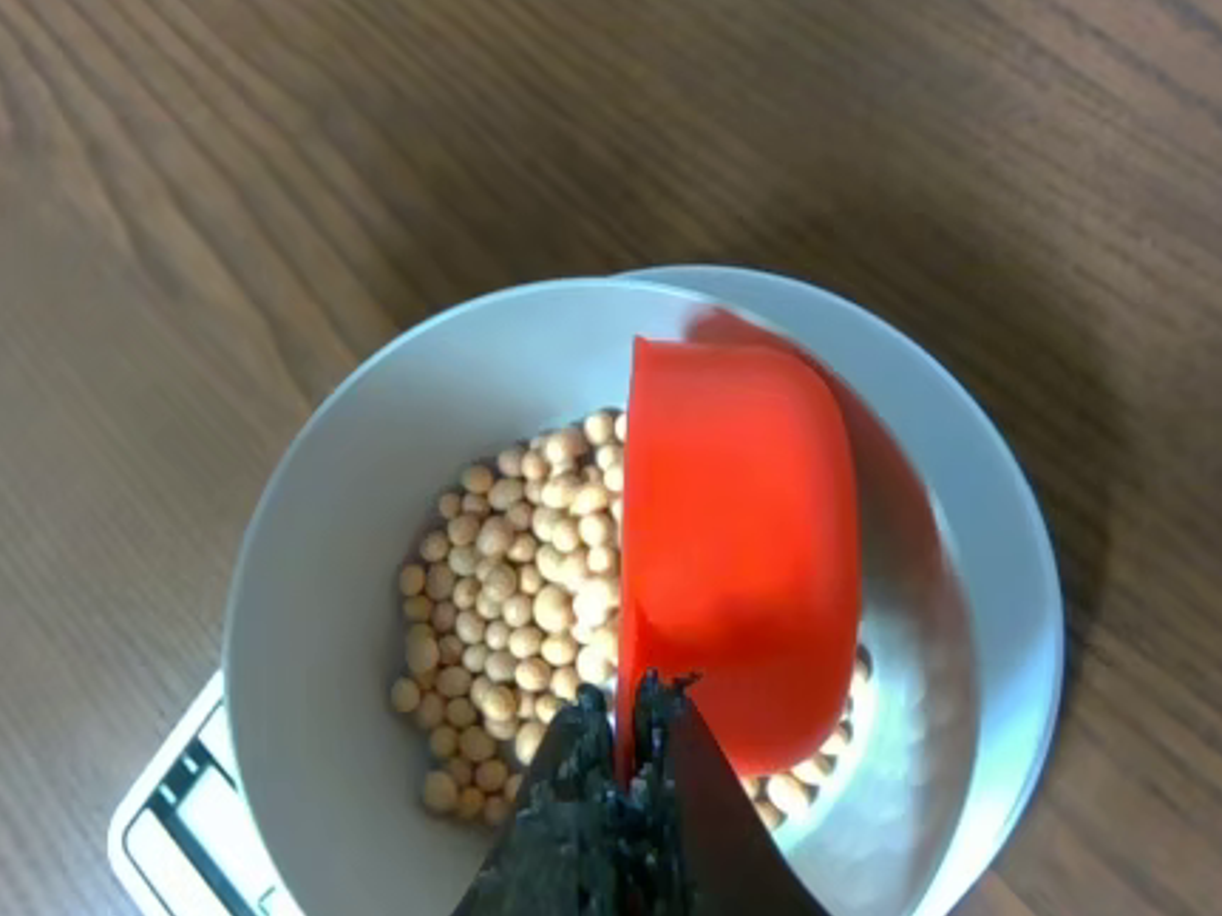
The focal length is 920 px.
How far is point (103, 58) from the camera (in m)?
0.299
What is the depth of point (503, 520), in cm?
18.6
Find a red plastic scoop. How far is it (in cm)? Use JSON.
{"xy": [741, 497], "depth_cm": 11.1}
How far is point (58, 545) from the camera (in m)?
0.269
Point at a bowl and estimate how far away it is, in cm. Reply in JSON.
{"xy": [508, 364], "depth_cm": 17.2}
